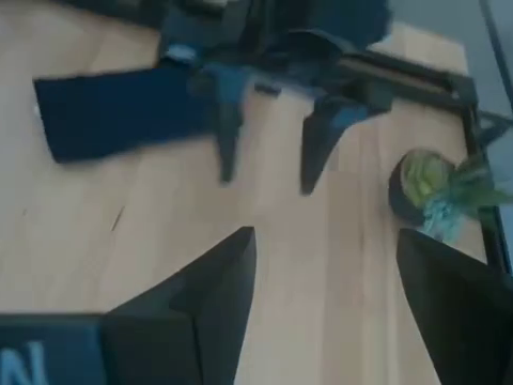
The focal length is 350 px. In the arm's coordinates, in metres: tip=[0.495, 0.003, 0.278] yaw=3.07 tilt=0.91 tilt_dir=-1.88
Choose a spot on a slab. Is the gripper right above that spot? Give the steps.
Slab: pixel (108, 111)
Where the gripper would land: (216, 345)
Gap right in the image ≈ -0.148 m
Gap up in the image ≈ 0.236 m
Image right, in the arm's axes = (cos(yaw), sin(yaw)) = (cos(3.07), sin(3.07)) = (-0.997, 0.072)
Image up, in the arm's axes = (-sin(yaw), cos(yaw)) = (-0.072, -0.997)
Move = gap right · image right + gap up · image up = -0.148 · (-0.997, 0.072) + 0.236 · (-0.072, -0.997) = (0.131, -0.246) m
Goal = tip + move = (0.495, 0.003) + (0.131, -0.246) = (0.626, -0.243) m
Distance to move = √(0.131² + (-0.246)²) = 0.279 m
Lined up (within 0.02 m)? 0.279 ≥ 0.02, so no
